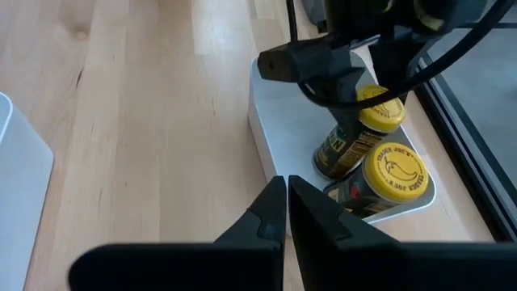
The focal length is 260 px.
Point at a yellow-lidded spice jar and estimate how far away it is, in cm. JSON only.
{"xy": [388, 182], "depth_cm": 19.8}
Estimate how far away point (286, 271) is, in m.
0.261
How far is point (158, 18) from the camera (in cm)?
39.9
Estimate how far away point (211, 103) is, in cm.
34.1
